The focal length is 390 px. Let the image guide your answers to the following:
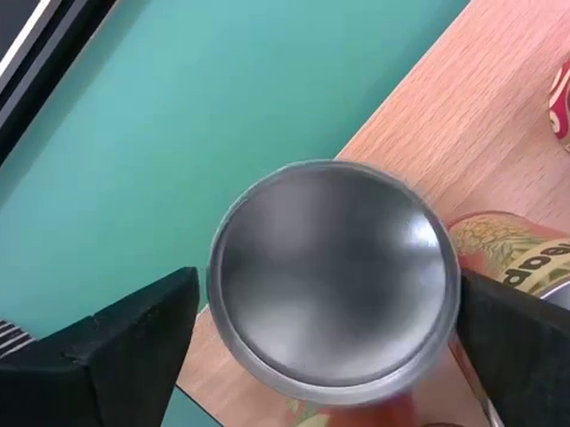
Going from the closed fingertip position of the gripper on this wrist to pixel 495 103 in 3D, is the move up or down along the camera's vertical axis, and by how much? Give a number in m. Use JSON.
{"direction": "up", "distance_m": 0.072}

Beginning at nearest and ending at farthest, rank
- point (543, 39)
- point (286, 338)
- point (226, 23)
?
point (286, 338), point (543, 39), point (226, 23)

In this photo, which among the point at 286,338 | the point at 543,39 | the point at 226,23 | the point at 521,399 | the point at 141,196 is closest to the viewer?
the point at 521,399

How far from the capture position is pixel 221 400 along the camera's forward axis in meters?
0.22

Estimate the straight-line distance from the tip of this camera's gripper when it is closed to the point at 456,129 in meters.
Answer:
0.12

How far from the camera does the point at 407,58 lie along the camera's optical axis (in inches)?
8.69

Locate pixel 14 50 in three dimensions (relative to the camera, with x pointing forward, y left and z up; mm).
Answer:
(249, 175, 106)

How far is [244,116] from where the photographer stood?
23.9cm

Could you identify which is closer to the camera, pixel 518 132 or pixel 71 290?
pixel 518 132

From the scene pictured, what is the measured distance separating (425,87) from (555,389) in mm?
149

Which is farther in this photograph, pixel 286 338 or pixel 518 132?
pixel 518 132

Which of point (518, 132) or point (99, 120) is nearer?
point (518, 132)

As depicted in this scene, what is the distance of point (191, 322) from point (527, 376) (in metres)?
0.08

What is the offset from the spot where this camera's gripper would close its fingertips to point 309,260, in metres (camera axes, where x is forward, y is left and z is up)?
(-0.011, 0.005, 0.008)

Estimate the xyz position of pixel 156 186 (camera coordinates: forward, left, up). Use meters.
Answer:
(0.253, 0.085, 0.018)

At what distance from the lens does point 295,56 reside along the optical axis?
230 millimetres

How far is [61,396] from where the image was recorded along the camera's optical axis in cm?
5.3

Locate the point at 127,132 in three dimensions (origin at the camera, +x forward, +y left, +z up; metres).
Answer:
(0.252, 0.103, 0.053)

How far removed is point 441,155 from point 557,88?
0.06 m

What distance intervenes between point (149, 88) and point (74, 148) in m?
0.07

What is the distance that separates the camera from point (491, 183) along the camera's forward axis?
0.606 ft

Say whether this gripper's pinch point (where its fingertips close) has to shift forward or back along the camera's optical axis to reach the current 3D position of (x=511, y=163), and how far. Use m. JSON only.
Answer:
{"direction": "forward", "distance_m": 0.073}

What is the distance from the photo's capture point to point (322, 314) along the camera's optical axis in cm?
9.8

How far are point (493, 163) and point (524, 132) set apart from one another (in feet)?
0.06

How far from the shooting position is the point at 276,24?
229 millimetres

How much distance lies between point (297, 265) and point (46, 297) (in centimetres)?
25.4

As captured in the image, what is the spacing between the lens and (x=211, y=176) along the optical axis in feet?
0.81
